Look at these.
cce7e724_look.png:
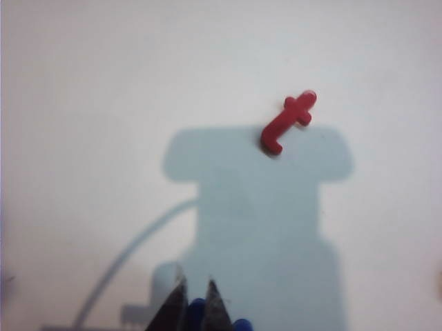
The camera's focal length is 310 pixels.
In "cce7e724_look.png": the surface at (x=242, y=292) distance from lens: 13.5 cm
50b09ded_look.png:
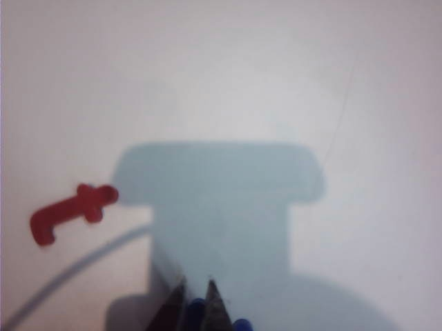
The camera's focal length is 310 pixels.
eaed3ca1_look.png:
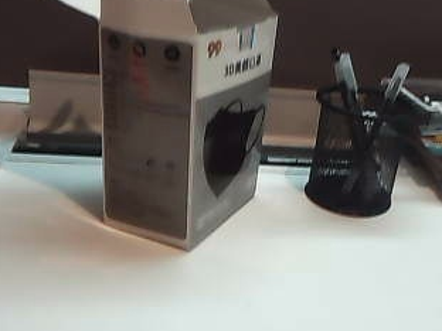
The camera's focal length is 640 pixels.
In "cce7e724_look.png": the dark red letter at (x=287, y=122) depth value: 13.8 cm
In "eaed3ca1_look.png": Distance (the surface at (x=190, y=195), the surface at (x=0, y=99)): 36.2 cm
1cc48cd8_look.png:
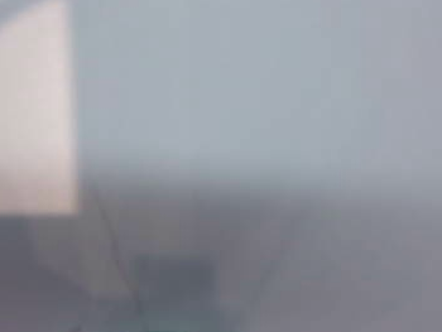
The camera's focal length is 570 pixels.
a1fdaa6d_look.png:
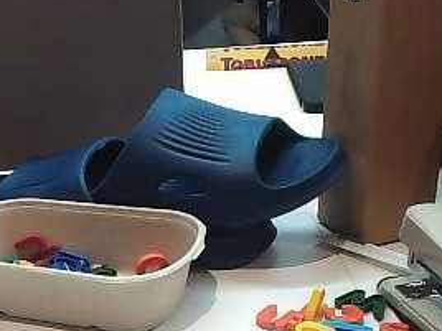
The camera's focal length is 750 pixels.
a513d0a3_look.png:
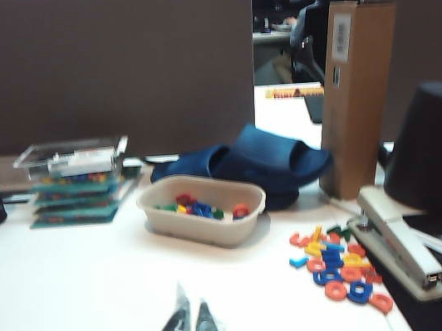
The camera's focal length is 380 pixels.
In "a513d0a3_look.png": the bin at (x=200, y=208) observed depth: 59.5 cm
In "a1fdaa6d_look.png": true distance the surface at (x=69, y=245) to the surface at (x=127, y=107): 20.1 cm
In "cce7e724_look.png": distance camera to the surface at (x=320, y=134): 14.1 cm
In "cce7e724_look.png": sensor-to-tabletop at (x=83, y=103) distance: 15.3 cm
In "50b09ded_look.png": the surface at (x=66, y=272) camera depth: 11.5 cm
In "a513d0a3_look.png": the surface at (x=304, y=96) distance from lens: 120.5 cm
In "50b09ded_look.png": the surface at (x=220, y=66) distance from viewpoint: 13.1 cm
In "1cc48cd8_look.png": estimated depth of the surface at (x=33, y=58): 8.9 cm
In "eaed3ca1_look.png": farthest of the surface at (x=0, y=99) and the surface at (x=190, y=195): The surface at (x=0, y=99)
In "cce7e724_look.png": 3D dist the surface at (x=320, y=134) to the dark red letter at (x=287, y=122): 1.6 cm
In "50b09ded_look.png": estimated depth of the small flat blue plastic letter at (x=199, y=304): 11.4 cm
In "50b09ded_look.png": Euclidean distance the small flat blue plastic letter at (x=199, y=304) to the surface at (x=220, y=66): 9.4 cm
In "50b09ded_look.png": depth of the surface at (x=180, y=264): 11.8 cm
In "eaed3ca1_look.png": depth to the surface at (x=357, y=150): 56.8 cm
